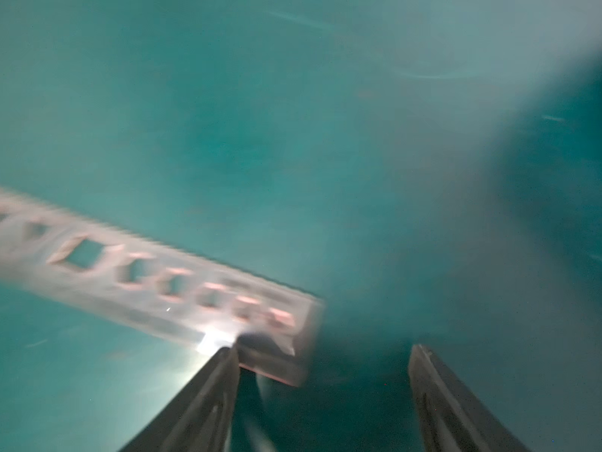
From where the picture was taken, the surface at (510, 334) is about 10 cm away.
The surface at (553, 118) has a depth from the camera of 12 cm.
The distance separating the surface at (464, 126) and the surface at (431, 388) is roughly 11 cm.
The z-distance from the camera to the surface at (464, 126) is 12 cm.
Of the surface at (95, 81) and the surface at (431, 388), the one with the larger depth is the surface at (95, 81).
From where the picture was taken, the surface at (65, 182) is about 13 cm away.
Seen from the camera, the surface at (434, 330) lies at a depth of 10 cm.
